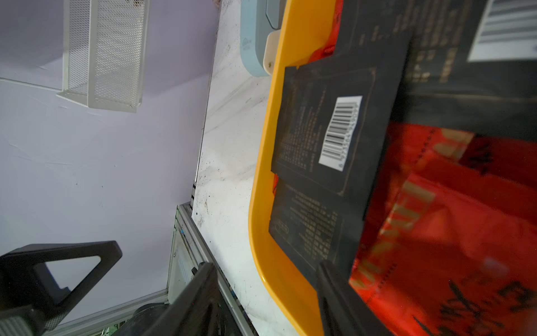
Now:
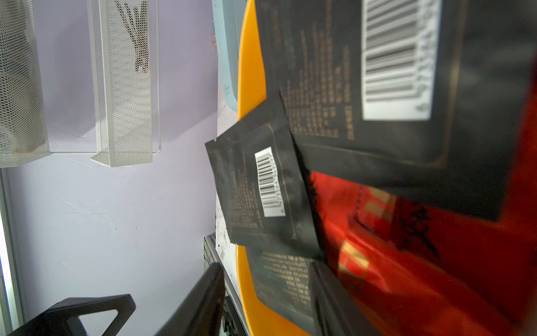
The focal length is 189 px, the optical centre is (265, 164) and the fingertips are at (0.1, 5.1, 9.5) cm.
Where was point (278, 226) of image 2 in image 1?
[328, 177]
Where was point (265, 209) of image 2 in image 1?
[322, 156]
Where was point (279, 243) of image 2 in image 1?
[321, 192]
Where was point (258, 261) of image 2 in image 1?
[286, 201]
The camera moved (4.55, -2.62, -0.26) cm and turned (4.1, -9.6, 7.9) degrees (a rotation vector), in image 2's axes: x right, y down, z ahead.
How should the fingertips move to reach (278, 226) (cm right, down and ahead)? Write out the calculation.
Same point in image 1: (328, 177)
Lens distortion: small
With the camera's turn undone = (328, 177) rotated by (-4.1, 9.6, -7.9) degrees = (368, 180)
Shift in x = 368 - 278 = 90 px
Pixels from centre = 368 - 265 = 103 px
Depth = (focal length * move right - pixels from centre * move ahead) / shift = (189 * 4.55 - 103 * (-0.26)) / 90 = (859.95 - (-26.78)) / 90 = 886.73 / 90 = 9.9 cm
Right of the camera: about 0.7 cm
Down from the camera: about 3.0 cm
From the fingertips = (right, down, depth) - fingertips = (0.7, 3.0, 9.9) - (0.1, 5.1, 9.5) = (0.6, -2.1, 0.4) cm
Would the fingertips close on that exact spot? maybe
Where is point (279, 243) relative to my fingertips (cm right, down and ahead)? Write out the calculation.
Same point in image 1: (321, 192)
Lens distortion: small
With the camera's turn undone = (321, 192) rotated by (-4.1, 9.6, -7.9) degrees = (363, 197)
Shift in x = 363 - 279 = 84 px
Pixels from centre = 363 - 265 = 98 px
Depth = (focal length * move right - pixels from centre * move ahead) / shift = (189 * 4.55 - 98 * (-0.26)) / 84 = (859.95 - (-25.48)) / 84 = 885.43 / 84 = 10.5 cm
Right of the camera: about 0.8 cm
Down from the camera: about 4.1 cm
From the fingertips = (right, down, depth) - fingertips = (0.8, 4.1, 10.5) - (0.1, 5.1, 9.5) = (0.7, -1.0, 1.0) cm
Would the fingertips close on that exact spot? maybe
